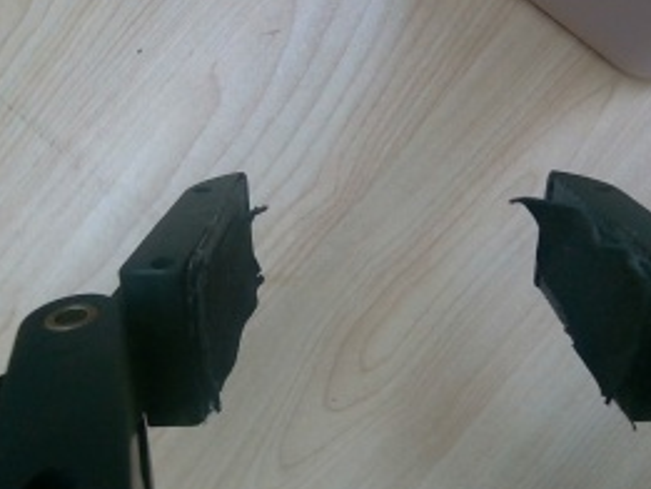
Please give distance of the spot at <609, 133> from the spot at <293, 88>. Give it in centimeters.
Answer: 13.0 centimetres
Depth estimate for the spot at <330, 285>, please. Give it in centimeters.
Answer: 22.1 centimetres
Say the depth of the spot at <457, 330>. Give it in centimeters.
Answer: 21.4 centimetres
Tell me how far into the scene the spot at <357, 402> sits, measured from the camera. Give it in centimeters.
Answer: 21.8 centimetres
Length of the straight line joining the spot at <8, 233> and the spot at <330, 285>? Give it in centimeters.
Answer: 14.1 centimetres
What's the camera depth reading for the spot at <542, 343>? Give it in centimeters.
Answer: 20.9 centimetres
